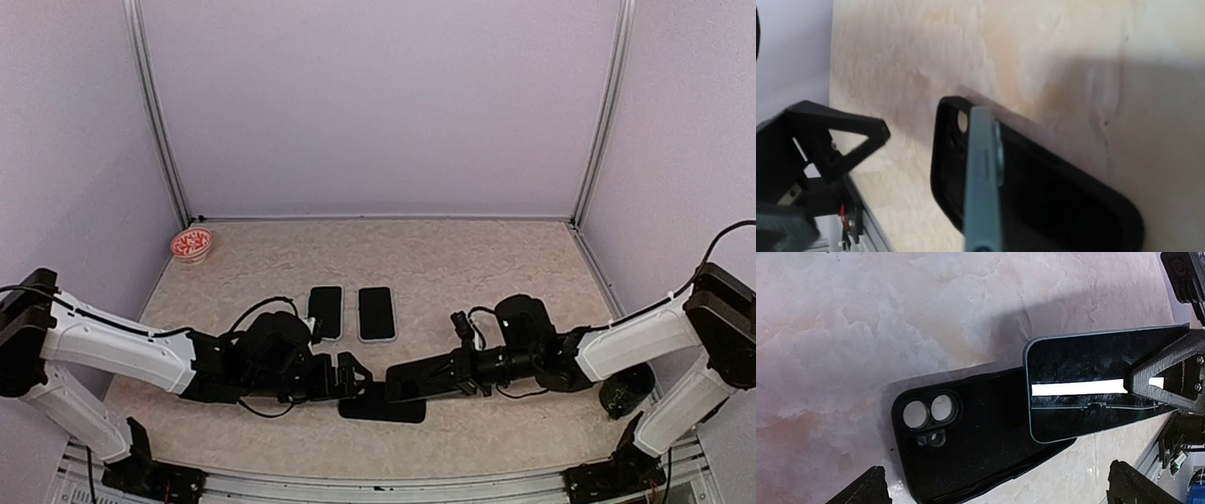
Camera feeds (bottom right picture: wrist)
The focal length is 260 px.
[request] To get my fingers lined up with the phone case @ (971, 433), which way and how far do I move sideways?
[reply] 1.5 cm left.
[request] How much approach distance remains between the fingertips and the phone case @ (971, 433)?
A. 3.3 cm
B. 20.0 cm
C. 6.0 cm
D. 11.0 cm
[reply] C
